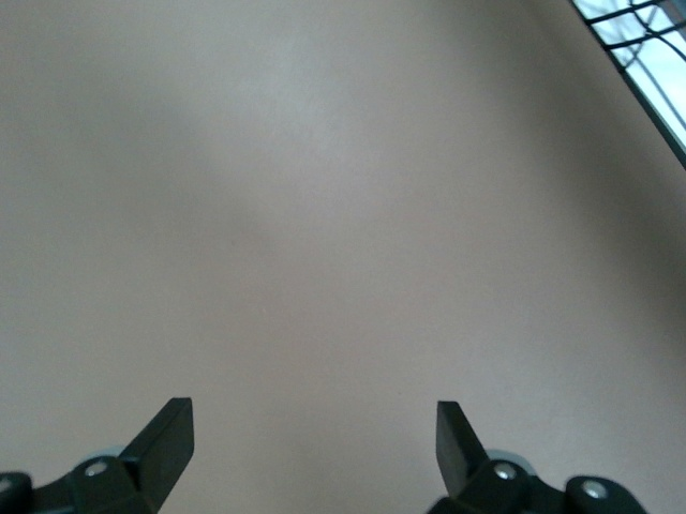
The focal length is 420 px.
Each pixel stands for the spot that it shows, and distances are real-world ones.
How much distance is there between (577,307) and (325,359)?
0.25 m

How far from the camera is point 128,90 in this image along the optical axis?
42.0 cm

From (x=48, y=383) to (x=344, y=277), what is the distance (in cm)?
31.7

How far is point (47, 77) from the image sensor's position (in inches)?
16.63

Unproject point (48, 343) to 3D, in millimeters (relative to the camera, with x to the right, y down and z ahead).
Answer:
(-300, 86, 415)

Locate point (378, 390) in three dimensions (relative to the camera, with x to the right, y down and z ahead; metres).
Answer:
(0.033, 0.129, 0.407)

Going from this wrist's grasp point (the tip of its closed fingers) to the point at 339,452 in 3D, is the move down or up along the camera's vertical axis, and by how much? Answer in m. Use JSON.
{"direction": "down", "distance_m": 0.131}

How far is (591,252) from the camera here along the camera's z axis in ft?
1.33

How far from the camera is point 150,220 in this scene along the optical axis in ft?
1.37

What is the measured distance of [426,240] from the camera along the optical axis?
0.41 m

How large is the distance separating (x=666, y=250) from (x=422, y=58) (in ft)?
1.01

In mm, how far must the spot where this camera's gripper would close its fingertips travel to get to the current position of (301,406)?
261

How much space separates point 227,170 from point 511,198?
11.18 inches

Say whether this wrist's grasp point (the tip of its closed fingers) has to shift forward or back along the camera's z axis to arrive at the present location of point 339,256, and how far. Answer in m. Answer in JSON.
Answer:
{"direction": "forward", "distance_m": 0.247}

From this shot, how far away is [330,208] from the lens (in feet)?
1.35

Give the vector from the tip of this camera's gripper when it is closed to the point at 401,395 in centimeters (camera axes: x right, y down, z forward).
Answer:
(6.5, 7.5, 24.2)

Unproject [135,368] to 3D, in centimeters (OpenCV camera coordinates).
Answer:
(-21.0, 11.1, 41.2)

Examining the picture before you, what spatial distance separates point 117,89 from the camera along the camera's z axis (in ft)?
1.38

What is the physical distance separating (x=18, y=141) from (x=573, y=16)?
1.898 ft

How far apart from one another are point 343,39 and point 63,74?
11.40 inches

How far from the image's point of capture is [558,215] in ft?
1.34

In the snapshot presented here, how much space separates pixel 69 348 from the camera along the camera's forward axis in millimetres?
414
